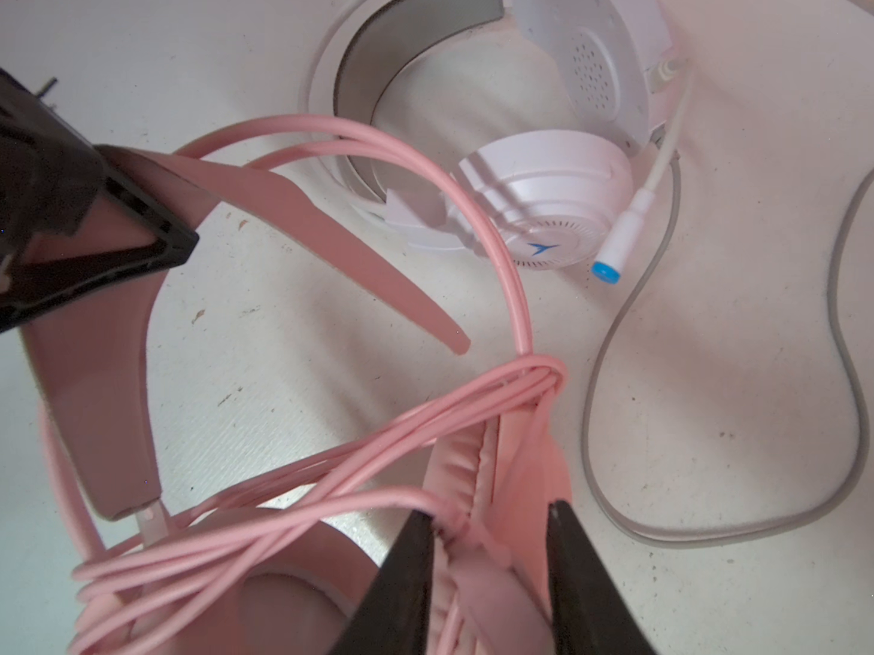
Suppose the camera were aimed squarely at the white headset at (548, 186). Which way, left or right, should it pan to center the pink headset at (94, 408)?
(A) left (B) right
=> A
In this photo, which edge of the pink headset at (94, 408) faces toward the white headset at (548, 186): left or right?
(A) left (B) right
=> B
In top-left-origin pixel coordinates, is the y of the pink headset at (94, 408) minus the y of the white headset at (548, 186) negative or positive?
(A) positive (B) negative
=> A
